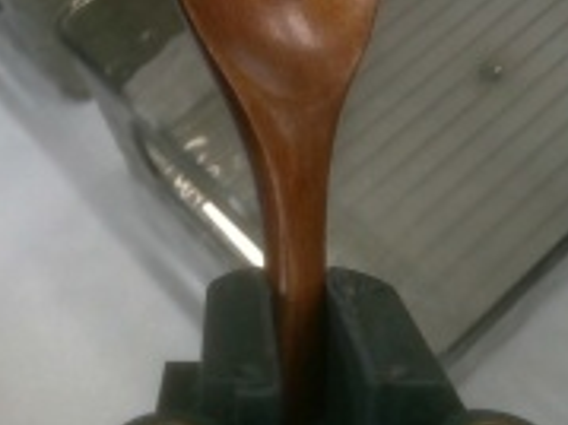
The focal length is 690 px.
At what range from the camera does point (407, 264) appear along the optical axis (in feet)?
0.799

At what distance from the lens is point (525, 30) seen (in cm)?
29.0

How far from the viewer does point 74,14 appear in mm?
211

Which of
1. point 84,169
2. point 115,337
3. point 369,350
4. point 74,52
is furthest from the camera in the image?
point 84,169

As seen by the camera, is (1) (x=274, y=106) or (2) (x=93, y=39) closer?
(1) (x=274, y=106)

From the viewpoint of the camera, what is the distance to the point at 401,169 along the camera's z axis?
0.861 feet

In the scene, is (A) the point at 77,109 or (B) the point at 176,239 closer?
(B) the point at 176,239

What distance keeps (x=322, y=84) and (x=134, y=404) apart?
173 millimetres

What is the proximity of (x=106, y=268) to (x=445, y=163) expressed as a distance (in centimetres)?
13.2

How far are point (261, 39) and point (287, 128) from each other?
1.1cm

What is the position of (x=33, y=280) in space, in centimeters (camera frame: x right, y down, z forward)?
(-9.5, 2.6, 25.4)

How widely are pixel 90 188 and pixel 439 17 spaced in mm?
159

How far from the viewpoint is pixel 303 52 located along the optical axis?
8.4 centimetres

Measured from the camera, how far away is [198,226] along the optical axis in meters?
0.235

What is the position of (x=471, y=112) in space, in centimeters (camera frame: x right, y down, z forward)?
(7.0, -3.7, 27.2)

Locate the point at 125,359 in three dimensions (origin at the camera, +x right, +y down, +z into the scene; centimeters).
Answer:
(-5.6, 5.2, 23.6)

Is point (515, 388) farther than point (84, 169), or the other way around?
point (84, 169)

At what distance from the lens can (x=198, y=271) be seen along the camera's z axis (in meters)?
0.250

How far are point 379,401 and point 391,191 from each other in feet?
0.641

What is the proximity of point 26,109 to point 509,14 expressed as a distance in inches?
8.05

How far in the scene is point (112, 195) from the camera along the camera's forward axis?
0.270m

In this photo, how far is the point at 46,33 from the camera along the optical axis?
0.257 m

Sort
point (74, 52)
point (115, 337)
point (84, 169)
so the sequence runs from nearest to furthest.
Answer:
point (74, 52) < point (115, 337) < point (84, 169)
